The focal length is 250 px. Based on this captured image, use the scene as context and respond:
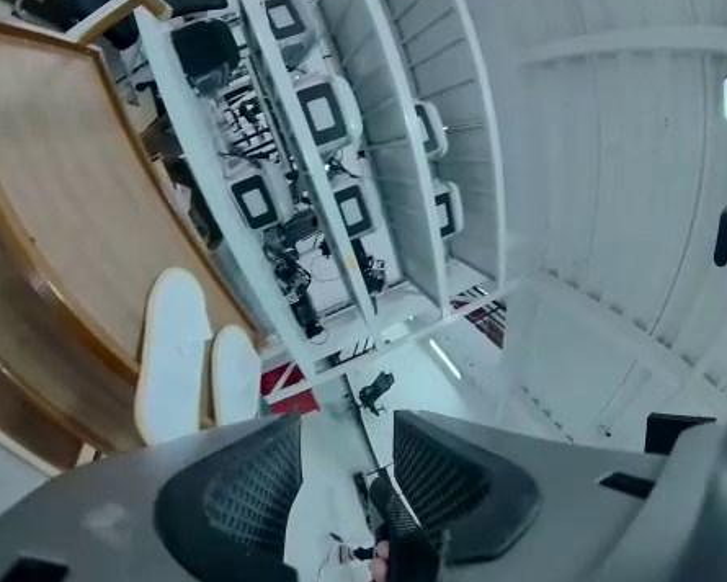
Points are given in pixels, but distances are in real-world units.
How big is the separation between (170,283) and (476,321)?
17.377 feet

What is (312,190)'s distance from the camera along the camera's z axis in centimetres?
133.1

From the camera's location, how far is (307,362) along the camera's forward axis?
1.263 meters

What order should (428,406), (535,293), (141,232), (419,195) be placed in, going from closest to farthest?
(141,232) → (419,195) → (535,293) → (428,406)

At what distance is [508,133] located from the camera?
1.639m

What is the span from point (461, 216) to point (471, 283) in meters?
0.820

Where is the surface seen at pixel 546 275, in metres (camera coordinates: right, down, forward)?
(1.822, -0.159, 2.193)

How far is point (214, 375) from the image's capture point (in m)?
0.302

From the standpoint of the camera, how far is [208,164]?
2.644 ft

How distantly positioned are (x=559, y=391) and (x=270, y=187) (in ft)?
12.037

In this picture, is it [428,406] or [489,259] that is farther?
[428,406]

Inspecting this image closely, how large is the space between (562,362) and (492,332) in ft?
6.992

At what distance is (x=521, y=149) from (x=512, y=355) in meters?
2.451

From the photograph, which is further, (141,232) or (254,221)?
(254,221)

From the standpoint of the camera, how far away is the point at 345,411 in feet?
15.722

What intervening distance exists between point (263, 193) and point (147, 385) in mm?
985

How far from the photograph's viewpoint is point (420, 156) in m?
0.938

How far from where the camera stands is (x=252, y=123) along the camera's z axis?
14.507 ft

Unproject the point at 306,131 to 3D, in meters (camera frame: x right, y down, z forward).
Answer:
(-0.193, -0.564, 0.773)

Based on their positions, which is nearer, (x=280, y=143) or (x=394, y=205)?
(x=394, y=205)

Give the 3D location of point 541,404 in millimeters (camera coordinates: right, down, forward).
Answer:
(2569, 1601, 2983)

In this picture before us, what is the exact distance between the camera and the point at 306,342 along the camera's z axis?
57.35 inches

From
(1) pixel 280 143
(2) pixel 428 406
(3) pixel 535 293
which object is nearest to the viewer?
(1) pixel 280 143
